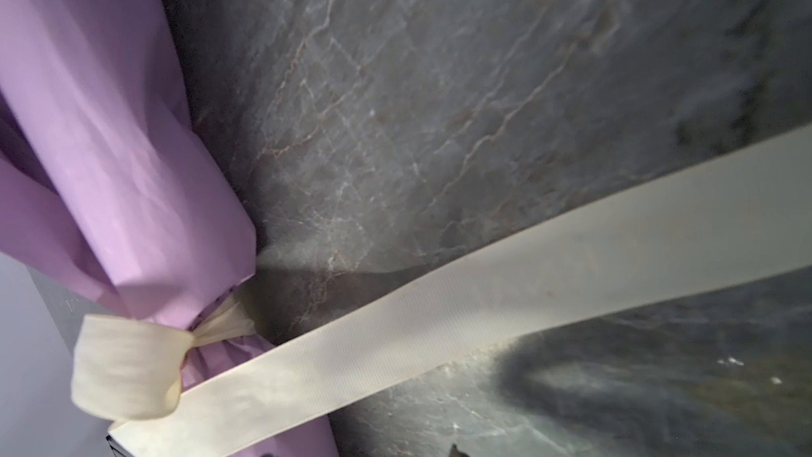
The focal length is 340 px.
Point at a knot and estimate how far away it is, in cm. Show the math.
Pixel: (128, 354)
Edge pixels: (158, 324), (170, 413)
Span in the image = √((170 - 158)² + (413 - 324)²) = 90 px
Real span ≈ 2.7 cm
Depth = focal length × real span / span in the image = 340 × 2.7 / 90 = 10.2 cm
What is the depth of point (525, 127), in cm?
7.9
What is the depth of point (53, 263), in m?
0.104
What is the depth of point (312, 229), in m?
0.129
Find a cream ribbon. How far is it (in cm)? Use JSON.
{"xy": [735, 221], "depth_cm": 6.4}
